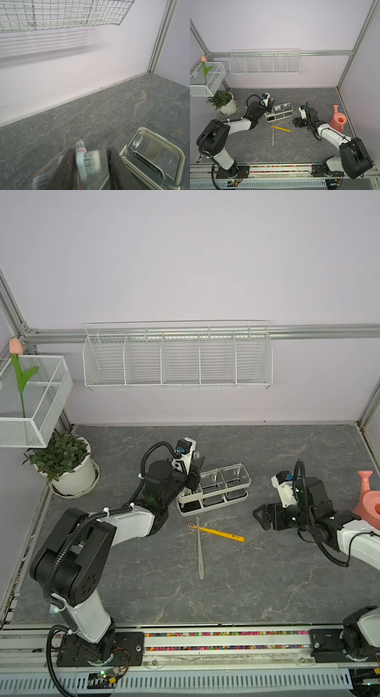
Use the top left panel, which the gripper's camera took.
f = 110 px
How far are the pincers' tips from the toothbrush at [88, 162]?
about 1.6 cm

